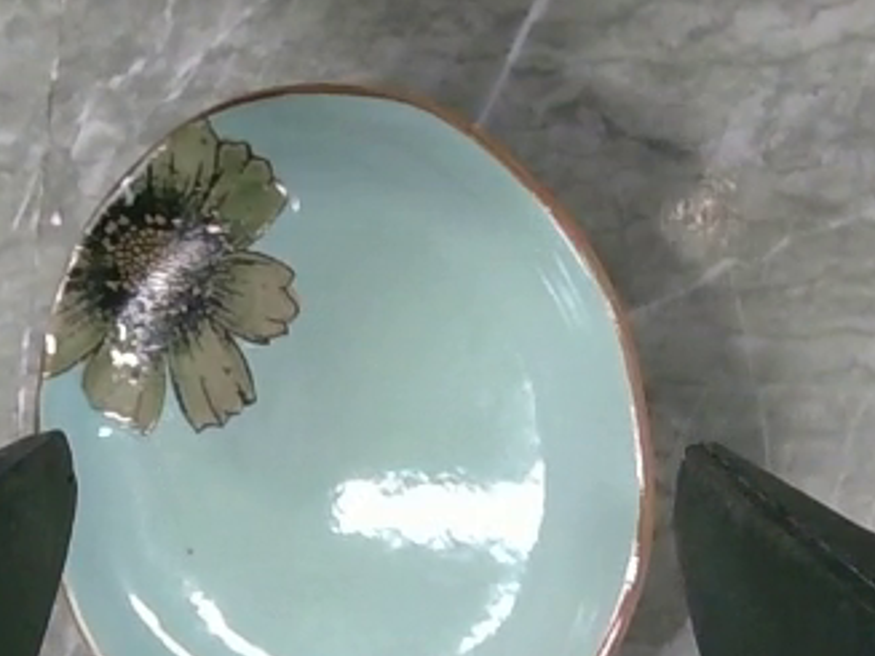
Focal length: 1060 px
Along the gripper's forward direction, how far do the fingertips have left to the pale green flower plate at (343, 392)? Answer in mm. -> 93mm
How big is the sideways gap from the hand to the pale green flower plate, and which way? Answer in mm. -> Left 12mm
